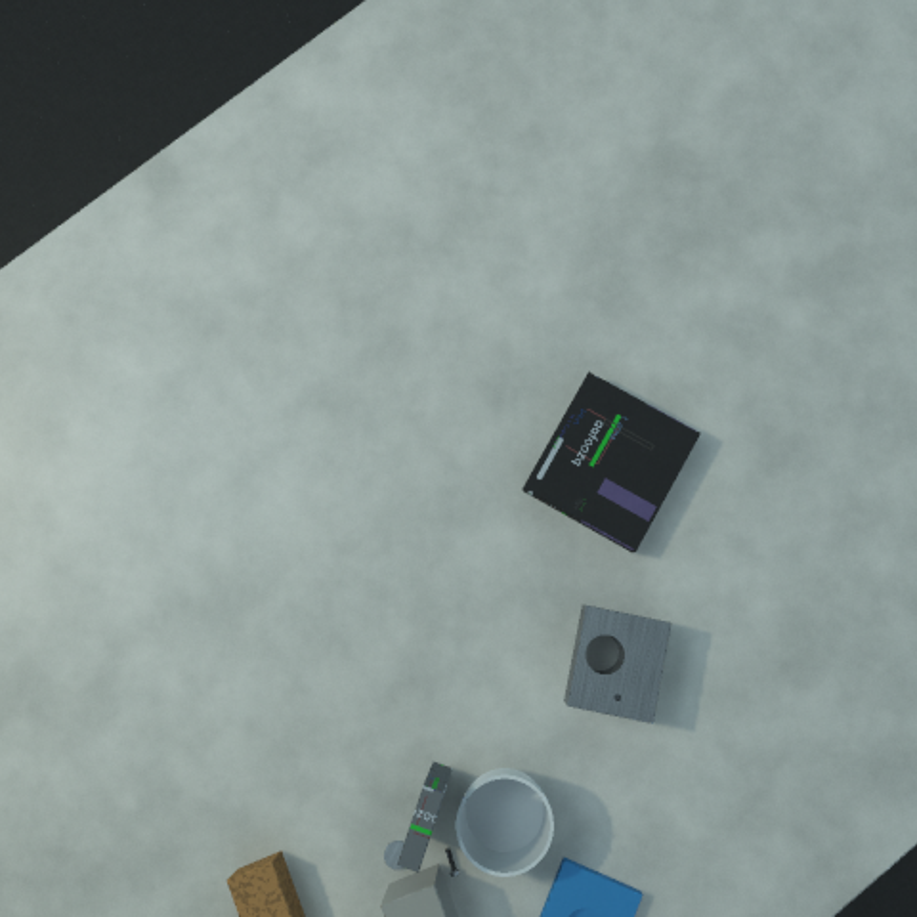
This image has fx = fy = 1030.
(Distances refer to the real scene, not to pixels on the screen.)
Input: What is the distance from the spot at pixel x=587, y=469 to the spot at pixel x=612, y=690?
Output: 6.4 inches
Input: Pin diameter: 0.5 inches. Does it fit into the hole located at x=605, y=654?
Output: yes
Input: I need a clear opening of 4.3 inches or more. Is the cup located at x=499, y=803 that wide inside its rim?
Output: no
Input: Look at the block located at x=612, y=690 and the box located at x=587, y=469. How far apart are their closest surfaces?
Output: 1.8 inches
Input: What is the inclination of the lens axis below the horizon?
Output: 82 degrees
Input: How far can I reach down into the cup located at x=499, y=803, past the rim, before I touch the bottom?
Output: 1.8 inches
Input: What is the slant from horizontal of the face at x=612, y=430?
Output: 0 degrees
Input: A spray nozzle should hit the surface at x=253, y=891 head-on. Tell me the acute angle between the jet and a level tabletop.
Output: 90 degrees
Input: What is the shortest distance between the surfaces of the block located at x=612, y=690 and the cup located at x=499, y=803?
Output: 2.2 inches
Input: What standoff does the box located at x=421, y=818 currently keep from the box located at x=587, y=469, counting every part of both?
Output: 8.1 inches
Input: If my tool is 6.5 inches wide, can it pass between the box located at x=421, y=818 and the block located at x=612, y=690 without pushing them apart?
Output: no
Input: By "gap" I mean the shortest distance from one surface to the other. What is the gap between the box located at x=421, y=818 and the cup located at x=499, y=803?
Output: 0.5 inches
